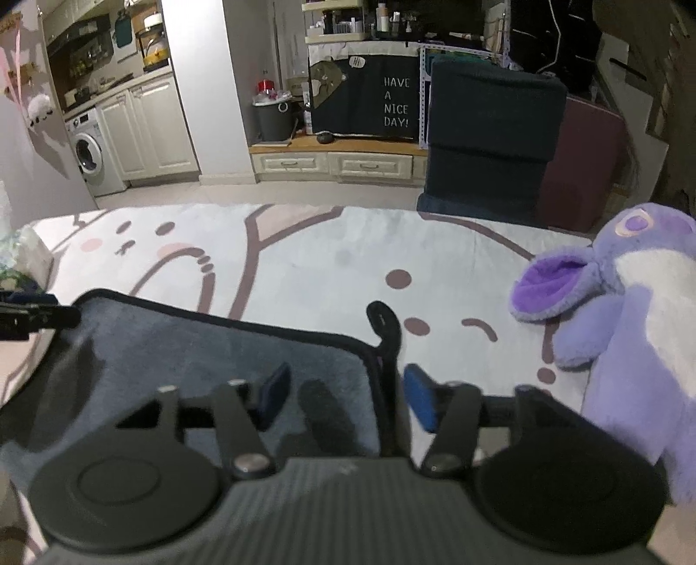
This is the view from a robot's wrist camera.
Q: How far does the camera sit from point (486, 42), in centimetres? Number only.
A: 127.5
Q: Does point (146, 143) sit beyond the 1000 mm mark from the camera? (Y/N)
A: Y
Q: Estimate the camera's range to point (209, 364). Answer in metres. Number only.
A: 0.191
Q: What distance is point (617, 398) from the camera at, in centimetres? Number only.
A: 11.6
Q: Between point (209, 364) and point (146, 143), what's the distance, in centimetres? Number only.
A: 249.3
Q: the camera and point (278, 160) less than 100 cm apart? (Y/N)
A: N
